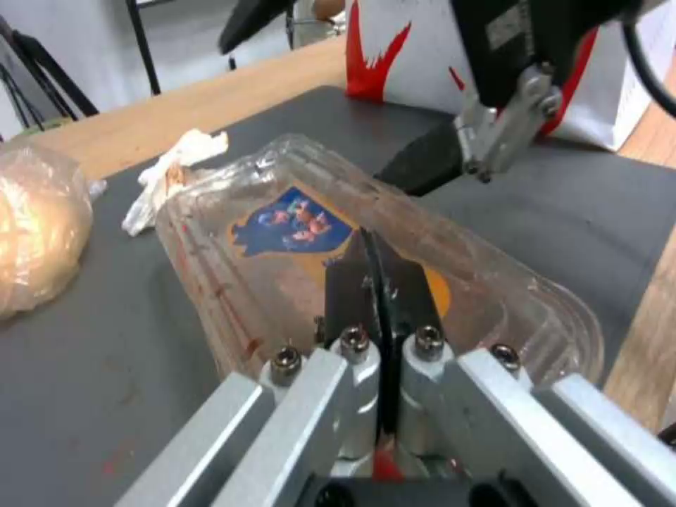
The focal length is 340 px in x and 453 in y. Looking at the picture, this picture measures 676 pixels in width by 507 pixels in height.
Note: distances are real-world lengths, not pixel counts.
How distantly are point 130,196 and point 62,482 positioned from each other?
0.680ft

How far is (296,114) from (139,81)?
2503 millimetres

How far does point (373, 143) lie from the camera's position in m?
0.313

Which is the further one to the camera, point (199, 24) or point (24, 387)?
point (199, 24)

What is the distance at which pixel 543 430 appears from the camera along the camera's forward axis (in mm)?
67

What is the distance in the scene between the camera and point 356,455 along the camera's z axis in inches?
3.85

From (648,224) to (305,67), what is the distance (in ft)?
1.575

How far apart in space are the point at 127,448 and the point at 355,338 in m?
0.106

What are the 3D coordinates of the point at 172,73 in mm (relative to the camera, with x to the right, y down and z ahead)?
(-1213, -1005, 2506)

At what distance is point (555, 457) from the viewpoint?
2.47 inches

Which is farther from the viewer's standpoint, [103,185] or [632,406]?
[103,185]

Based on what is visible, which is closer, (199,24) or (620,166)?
(620,166)

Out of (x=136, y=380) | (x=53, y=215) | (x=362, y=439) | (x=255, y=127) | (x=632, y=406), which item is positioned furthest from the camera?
(x=255, y=127)

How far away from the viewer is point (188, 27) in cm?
248.3

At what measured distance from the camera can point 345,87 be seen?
45.5 centimetres

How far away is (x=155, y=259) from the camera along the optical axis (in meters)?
0.226

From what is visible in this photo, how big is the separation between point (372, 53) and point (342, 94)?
0.079 metres

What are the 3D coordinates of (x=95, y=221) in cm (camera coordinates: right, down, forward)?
(-19.3, -2.0, 27.1)

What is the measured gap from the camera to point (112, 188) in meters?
0.311

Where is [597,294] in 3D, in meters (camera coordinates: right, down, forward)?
(0.129, 0.015, 0.168)

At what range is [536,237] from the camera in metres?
0.201

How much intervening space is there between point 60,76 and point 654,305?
217.2 cm

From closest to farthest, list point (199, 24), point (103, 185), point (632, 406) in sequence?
point (632, 406)
point (103, 185)
point (199, 24)
